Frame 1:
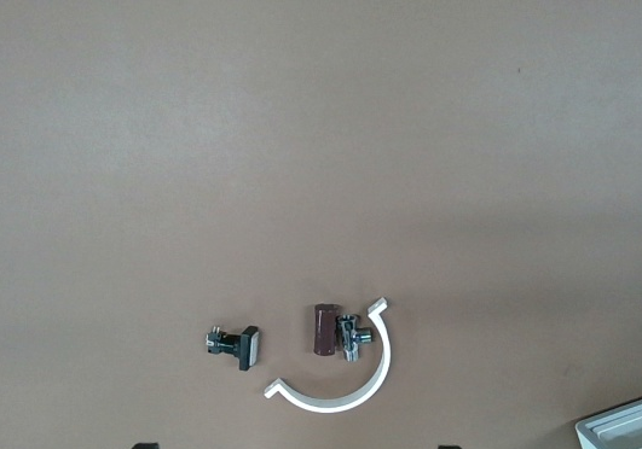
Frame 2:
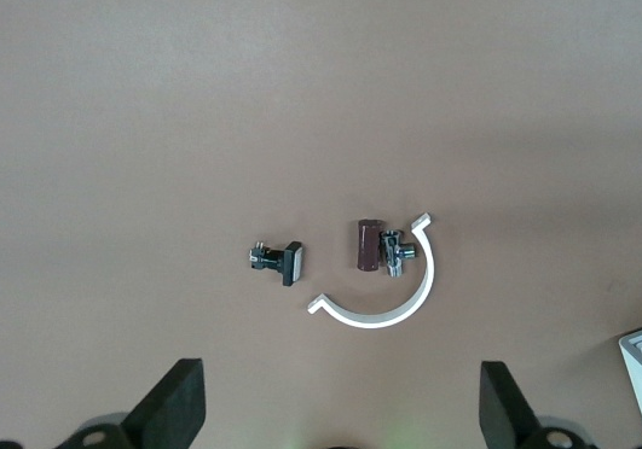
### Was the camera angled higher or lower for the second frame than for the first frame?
lower

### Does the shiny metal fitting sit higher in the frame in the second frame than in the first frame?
yes

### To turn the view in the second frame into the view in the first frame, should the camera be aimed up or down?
up

